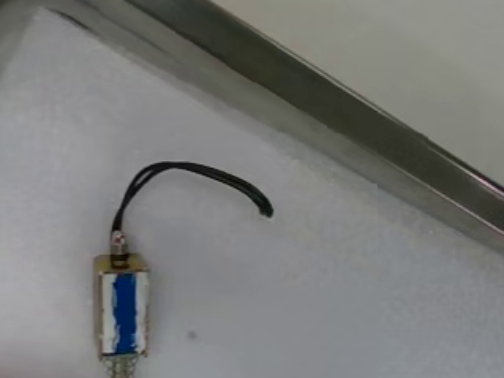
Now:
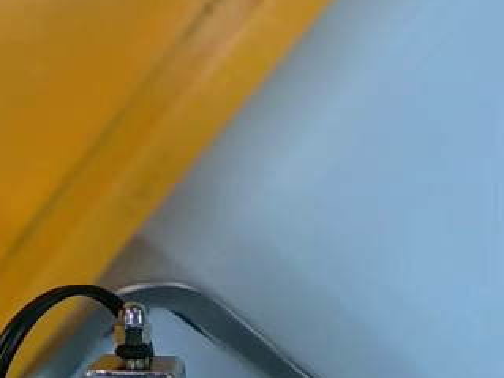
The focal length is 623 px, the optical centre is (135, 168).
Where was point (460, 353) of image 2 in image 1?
[487, 29]
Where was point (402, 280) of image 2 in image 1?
out of view
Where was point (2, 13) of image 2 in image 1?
out of view
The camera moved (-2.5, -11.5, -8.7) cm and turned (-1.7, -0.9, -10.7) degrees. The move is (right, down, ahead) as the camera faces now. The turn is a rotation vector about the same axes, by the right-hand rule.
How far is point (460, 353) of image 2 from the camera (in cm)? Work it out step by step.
In image 1: (487, 29)
Lens distortion: small
With the camera's turn undone = (487, 29) rotated by (1.7, 0.9, 10.7) degrees = (524, 78)
Parallax in y = 78 − 353 = -275 px
Pixels from centre = 78 − 168 = -90 px
Depth = (focal length × move down − pixels from centre × move ahead) ÷ parallax = (623 × (-11.5) − (-90) × (-8.7)) ÷ (-275) = (-7164.5 − 783) ÷ (-275) = -7947.5 ÷ (-275) = 28.9 cm
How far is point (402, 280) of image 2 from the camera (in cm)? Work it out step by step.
In image 1: out of view, so can't triangulate
Depth by eye ≈ 27.8 cm
